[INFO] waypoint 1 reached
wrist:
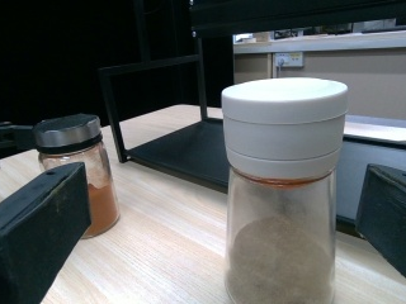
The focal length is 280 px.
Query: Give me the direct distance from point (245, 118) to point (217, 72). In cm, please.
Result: 147.9
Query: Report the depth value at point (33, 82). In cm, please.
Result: 114.4
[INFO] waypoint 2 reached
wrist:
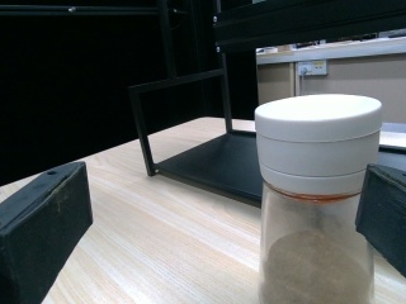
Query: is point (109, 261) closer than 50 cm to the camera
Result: yes
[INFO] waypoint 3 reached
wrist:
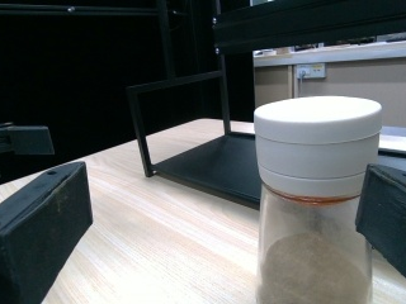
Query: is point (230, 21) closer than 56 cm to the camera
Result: yes
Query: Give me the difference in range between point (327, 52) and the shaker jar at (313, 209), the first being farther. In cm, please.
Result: 142.4
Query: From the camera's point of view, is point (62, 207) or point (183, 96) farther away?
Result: point (183, 96)
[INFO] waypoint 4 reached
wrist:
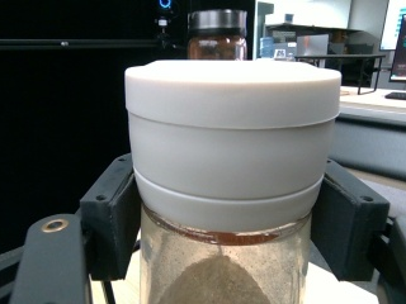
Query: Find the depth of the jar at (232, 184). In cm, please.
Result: 6.3
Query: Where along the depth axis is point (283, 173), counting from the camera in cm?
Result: 6.4
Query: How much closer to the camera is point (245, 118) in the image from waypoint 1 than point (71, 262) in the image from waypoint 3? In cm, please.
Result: 11.9
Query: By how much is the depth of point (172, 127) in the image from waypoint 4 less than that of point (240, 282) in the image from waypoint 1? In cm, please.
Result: 9.4
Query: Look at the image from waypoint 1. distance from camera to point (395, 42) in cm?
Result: 130.7
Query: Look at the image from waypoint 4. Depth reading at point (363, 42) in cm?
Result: 432.9
